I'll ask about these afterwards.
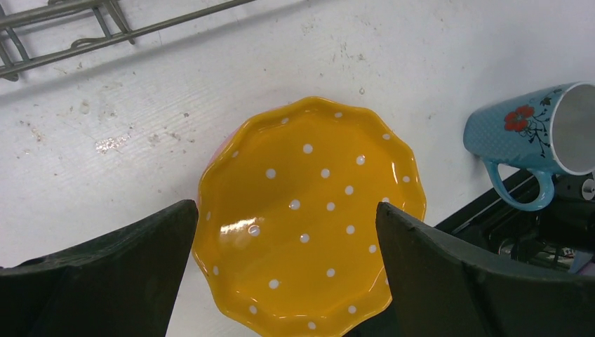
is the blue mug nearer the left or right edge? right
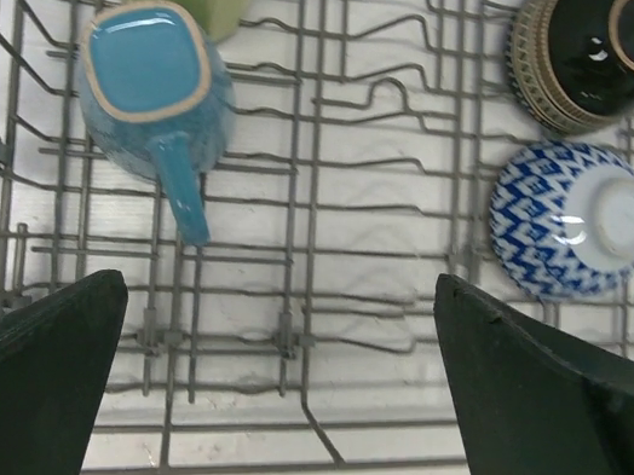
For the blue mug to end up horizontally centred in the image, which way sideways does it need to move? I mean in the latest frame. right
